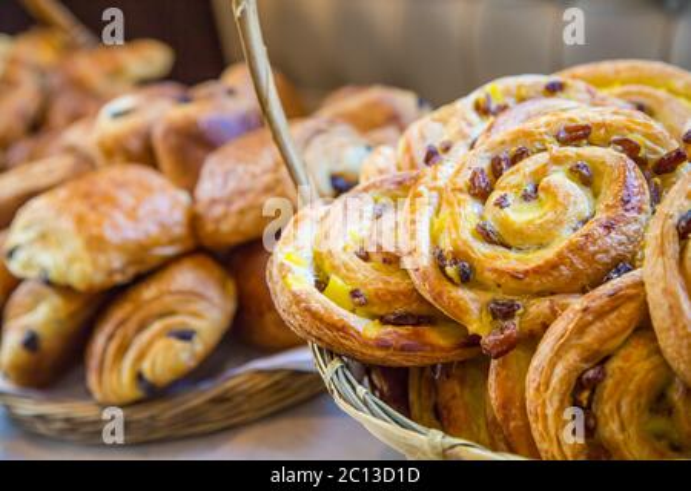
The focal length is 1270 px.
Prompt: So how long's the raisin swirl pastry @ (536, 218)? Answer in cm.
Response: ~11.0 cm

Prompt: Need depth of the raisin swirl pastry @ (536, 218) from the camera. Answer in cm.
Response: ~47.8 cm

